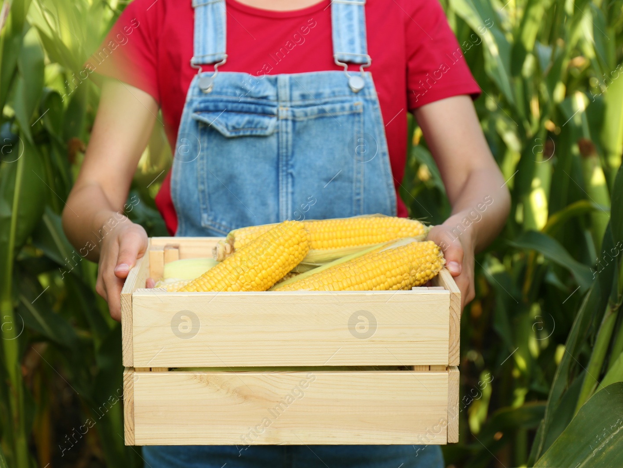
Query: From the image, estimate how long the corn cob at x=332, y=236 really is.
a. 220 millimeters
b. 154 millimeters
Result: a
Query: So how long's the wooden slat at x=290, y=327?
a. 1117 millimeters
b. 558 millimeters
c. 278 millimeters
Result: c
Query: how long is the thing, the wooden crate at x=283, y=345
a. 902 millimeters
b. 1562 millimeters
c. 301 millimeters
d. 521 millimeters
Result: c
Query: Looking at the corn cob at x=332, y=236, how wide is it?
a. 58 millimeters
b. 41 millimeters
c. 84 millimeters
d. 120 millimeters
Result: b
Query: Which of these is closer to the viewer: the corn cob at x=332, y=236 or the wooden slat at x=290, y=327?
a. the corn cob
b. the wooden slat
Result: b
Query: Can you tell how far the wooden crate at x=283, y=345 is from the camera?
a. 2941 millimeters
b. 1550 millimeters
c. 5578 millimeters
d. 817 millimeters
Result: d
